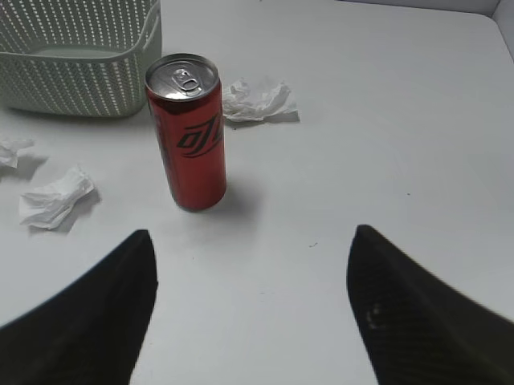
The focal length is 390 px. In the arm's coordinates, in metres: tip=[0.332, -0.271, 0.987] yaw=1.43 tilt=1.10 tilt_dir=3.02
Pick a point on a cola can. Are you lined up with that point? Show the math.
Cola can: at (187, 136)
Going straight down, the gripper lands: below the picture
Offset right in the picture ~ -0.052 m
Offset up in the picture ~ 0.157 m
Picture right, in the arm's axes = (cos(yaw), sin(yaw)) = (cos(1.43), sin(1.43)) = (0.140, 0.990)
Picture up, in the arm's axes = (-sin(yaw), cos(yaw)) = (-0.990, 0.140)
Move = offset right * picture right + offset up * picture up = -0.052 * (0.140, 0.990) + 0.157 * (-0.990, 0.140) = (-0.163, -0.029) m
Goal = tip + move = (0.332, -0.271) + (-0.163, -0.029) = (0.169, -0.300) m
Distance to move = sqrt((-0.163)**2 + (-0.029)**2) = 0.166 m
Lined up (within 0.02 m)? 0.166 >= 0.02, so no
